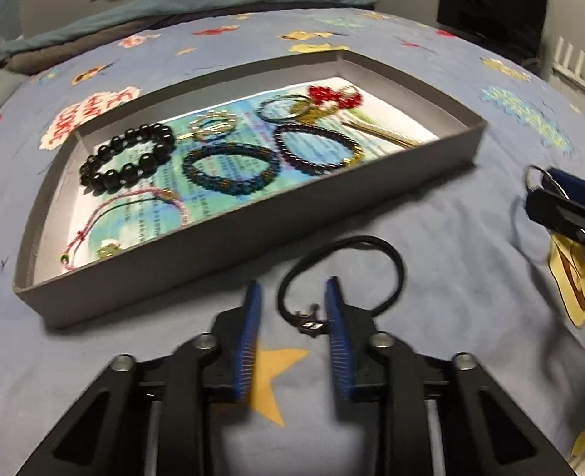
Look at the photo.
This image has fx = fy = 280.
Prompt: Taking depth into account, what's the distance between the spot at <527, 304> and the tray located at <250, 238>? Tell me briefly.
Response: About 15.0 cm.

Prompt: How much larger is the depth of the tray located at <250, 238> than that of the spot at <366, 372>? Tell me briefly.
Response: Estimated 4.9 cm.

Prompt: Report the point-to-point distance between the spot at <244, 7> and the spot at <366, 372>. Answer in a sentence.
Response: I get 120.9 cm.

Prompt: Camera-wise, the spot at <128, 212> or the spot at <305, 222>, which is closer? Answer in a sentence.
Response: Pretty sure it's the spot at <305, 222>.

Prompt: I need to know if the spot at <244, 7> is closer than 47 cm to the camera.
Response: no

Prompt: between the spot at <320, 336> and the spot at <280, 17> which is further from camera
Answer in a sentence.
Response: The spot at <280, 17> is more distant.

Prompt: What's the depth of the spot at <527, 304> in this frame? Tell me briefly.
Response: 10.9 cm, roughly.

